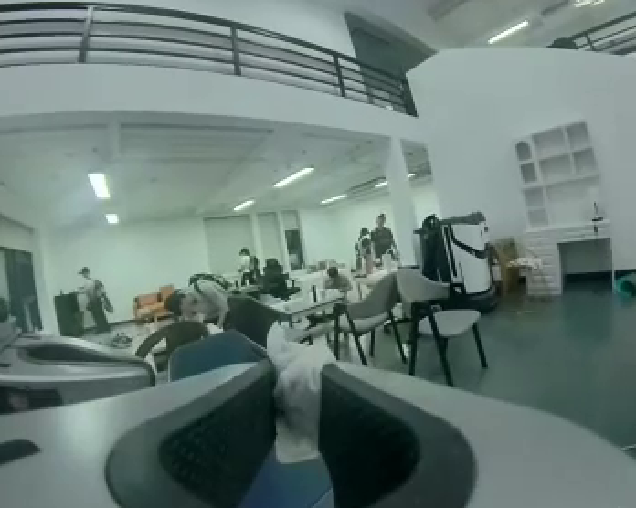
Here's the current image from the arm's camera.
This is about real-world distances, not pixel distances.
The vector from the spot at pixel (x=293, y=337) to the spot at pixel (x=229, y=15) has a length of 14.4ft.
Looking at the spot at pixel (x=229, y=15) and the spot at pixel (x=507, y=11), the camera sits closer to the spot at pixel (x=229, y=15).
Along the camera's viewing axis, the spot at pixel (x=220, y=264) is 25.8ft out.
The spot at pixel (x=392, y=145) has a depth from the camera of 14.4ft.
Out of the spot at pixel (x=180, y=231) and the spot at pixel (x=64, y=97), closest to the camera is the spot at pixel (x=64, y=97).
